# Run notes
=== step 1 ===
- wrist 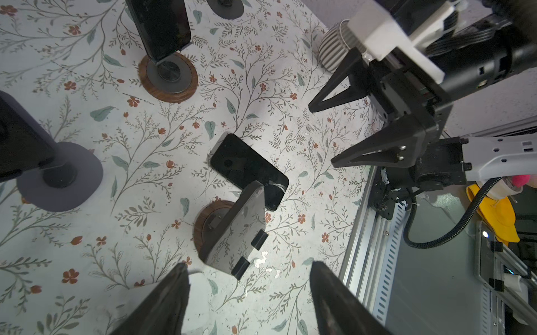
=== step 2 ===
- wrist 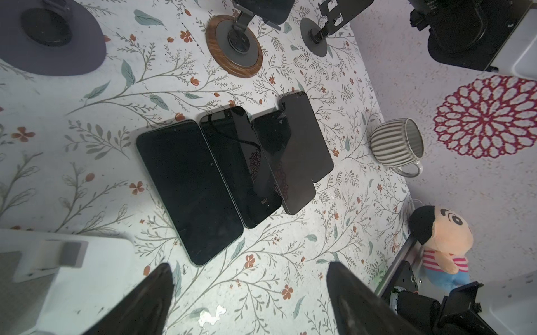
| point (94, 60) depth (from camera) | 19.0 centimetres |
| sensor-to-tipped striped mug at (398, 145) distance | 39.0 centimetres |
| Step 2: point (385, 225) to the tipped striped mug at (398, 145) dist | 16.8 centimetres |
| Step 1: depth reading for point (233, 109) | 36.1 centimetres |
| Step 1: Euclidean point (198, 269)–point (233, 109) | 26.3 centimetres |
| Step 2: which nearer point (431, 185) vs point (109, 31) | point (109, 31) |
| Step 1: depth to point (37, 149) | 18.4 centimetres |
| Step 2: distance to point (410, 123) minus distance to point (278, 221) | 14.0 centimetres |
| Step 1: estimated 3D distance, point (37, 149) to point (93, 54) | 18.8 centimetres |
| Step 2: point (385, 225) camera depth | 42.3 centimetres |
